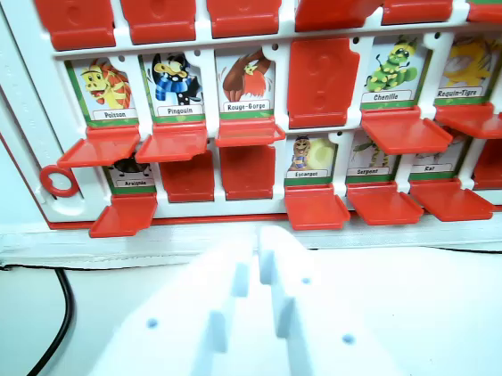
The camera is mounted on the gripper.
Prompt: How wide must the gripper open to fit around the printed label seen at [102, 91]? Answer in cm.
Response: 2.5 cm

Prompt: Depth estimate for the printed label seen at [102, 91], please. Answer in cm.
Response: 14.3 cm

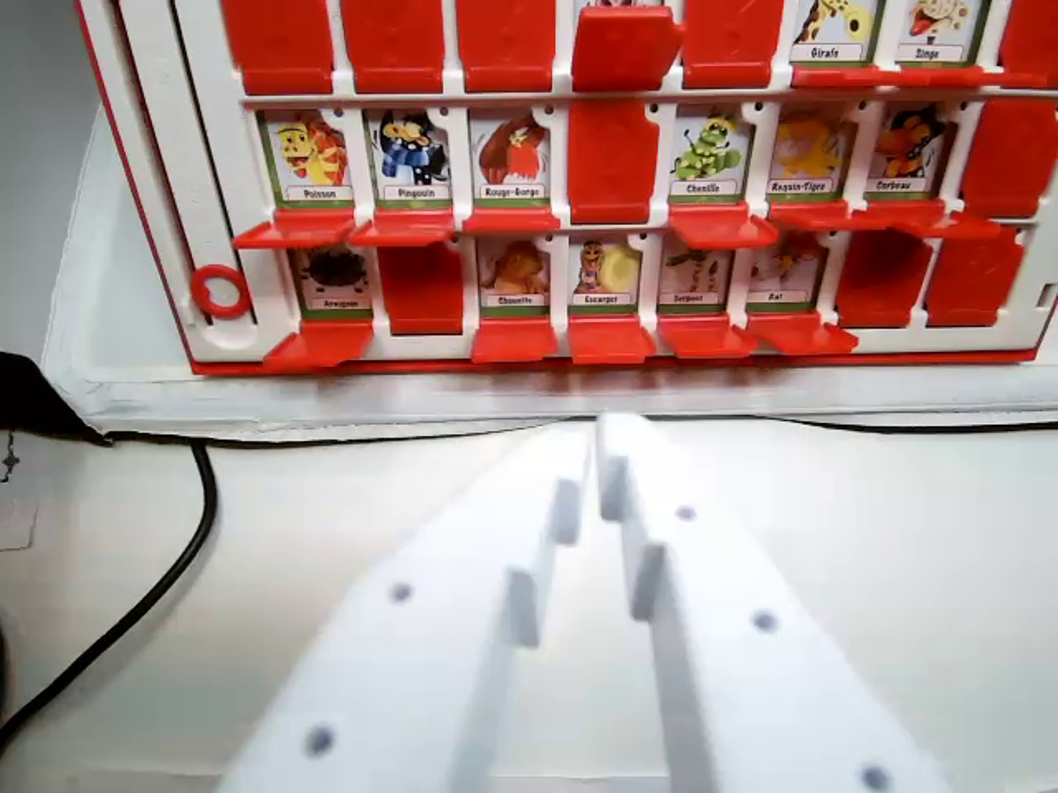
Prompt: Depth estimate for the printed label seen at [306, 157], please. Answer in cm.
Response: 18.6 cm

